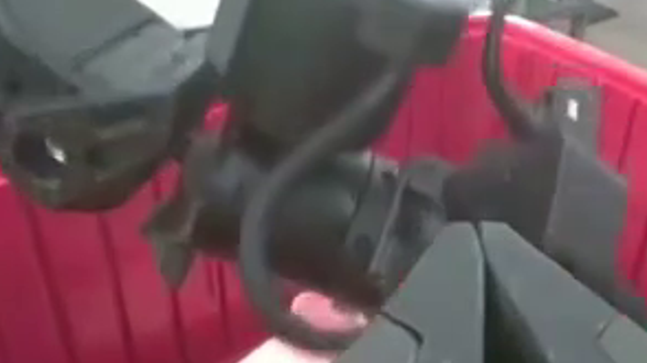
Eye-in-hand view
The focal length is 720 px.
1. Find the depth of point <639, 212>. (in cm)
47.0
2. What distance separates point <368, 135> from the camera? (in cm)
23.3
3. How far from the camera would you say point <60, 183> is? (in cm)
25.6
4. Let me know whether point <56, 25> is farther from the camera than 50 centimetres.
no
